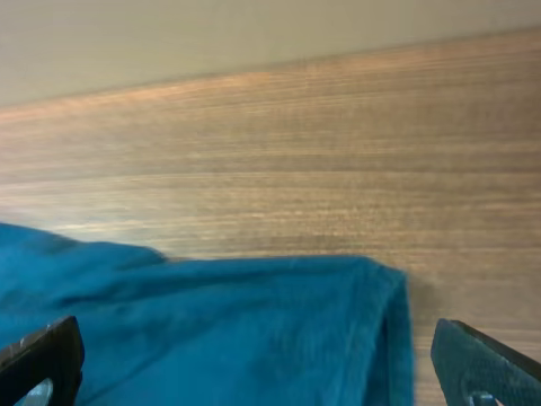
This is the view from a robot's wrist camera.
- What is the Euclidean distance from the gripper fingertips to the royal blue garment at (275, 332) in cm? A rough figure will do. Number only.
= 10
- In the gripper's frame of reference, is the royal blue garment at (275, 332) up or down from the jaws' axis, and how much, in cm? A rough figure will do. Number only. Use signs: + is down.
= 7
